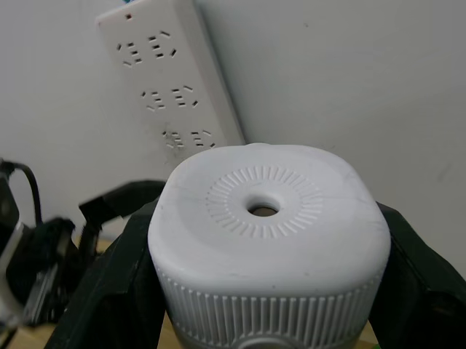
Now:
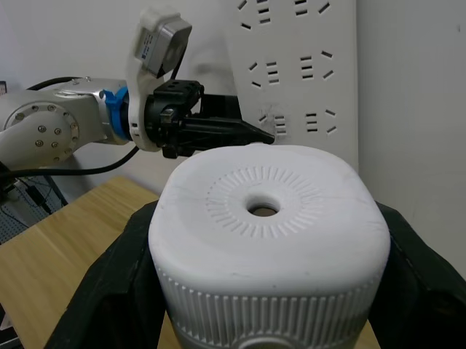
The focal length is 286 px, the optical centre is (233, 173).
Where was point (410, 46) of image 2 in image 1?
[274, 44]
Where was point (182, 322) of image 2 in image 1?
on the gripper
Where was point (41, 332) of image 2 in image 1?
out of view
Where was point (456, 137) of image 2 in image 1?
[343, 111]
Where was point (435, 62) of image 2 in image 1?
[298, 52]
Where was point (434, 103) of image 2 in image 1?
[313, 87]
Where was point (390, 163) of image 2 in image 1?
hidden
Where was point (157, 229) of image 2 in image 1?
on the gripper
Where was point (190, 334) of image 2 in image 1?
on the gripper
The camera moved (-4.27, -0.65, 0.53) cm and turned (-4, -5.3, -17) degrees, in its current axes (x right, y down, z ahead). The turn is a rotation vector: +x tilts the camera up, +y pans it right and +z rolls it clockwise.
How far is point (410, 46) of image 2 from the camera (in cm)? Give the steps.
Same point in image 1: (274, 44)
Lens distortion: small
Without the rotation = (274, 44) rotated by (4, 5.3, 17) degrees = (344, 39)
Parallax in x = 344 - 410 = -66 px
Pixels from centre = 344 - 233 = 111 px
Depth = (focal length · move right - pixels from centre · move ahead) / parallax = (286 · (-4.27) - 111 · 0.53) / (-66) = (-1221.22 - 58.83) / (-66) = -1280.05 / (-66) = 19.4 cm
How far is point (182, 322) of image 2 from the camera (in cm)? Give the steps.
Same point in image 1: it moves with the camera, so can't triangulate
Depth by eye ≈ 6.6 cm
